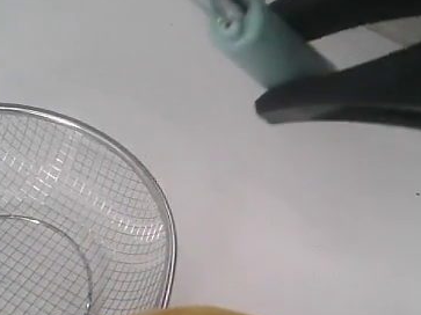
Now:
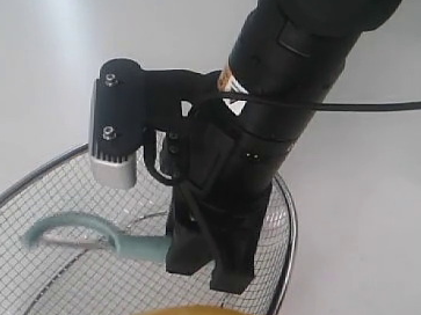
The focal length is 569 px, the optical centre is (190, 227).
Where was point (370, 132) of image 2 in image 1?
[242, 141]
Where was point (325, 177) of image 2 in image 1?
[197, 186]
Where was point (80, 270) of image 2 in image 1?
out of view
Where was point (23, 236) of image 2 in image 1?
out of view
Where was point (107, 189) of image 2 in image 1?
out of view
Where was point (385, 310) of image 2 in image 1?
out of view
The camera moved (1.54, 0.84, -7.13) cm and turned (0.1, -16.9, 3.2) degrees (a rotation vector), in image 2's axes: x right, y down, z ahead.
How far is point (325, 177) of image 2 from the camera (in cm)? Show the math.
Match in image 1: (197, 186)
Lens distortion: small
Corrected for the turn = (197, 186) rotated by (-0.1, 16.9, -3.2) degrees = (368, 180)
Parallax in x = 368 - 325 = 43 px
Pixels from centre = 368 - 190 = 178 px
Depth = (focal length * move right - pixels from centre * move ahead) / parallax = (569 * 1.54 - 178 * (-7.13)) / 43 = (876.26 - (-1269.14)) / 43 = 2145.4 / 43 = 49.9 cm
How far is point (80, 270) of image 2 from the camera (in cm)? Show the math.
Match in image 1: out of view, so can't triangulate
Depth by eye ≈ 44.2 cm
